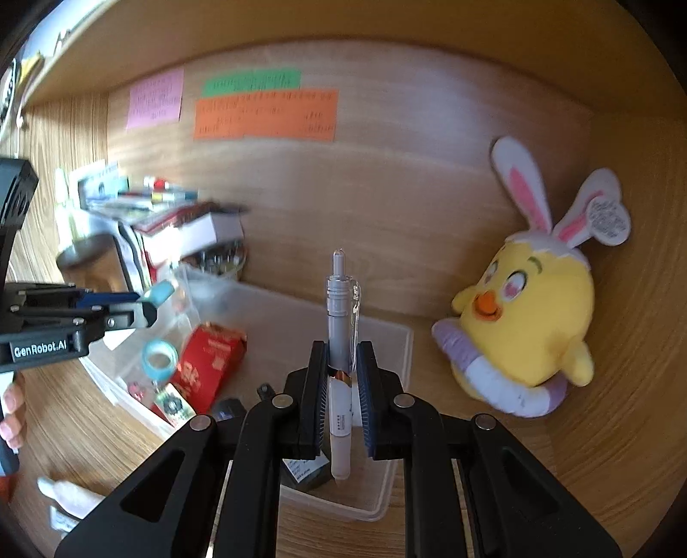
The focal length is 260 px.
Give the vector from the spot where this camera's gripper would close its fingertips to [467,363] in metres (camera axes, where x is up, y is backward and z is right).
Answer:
(-0.028, -0.065, 0.105)

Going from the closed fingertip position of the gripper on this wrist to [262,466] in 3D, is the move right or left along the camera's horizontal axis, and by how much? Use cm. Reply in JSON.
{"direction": "left", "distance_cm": 1.8}

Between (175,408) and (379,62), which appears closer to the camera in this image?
(175,408)

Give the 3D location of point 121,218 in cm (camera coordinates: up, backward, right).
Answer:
(8.0, -23.1, -25.8)

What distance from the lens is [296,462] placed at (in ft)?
0.478

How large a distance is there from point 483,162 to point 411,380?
25.5 centimetres

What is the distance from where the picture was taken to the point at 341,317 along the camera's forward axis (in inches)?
4.23

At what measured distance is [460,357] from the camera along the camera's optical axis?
202 mm

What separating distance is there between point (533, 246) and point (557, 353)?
97mm

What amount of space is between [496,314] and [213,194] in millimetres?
379

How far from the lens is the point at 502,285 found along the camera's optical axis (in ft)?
0.679

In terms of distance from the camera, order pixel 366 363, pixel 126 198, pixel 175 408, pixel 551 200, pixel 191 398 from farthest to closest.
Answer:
pixel 126 198
pixel 551 200
pixel 191 398
pixel 175 408
pixel 366 363

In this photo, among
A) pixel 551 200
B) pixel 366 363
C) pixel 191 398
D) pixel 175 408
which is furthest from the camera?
pixel 551 200

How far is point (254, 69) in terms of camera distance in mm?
235

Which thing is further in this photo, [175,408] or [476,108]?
[476,108]

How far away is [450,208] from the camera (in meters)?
0.281

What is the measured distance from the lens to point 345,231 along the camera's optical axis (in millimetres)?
326

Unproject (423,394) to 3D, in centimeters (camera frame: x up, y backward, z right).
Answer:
(-11.3, -25.0, 8.8)

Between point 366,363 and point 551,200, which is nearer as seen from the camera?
point 366,363

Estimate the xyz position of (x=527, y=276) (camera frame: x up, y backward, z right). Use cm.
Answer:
(0.7, -18.3, 16.0)

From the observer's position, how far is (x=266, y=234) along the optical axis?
0.350 m

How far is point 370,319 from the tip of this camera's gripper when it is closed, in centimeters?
10.6

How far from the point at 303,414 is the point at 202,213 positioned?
0.980 ft

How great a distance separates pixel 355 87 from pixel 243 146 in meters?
0.158

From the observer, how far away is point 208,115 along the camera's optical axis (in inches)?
10.87

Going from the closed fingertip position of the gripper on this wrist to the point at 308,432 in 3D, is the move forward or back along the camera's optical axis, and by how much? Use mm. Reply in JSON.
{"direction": "back", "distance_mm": 66}

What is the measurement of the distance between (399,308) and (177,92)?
463 mm
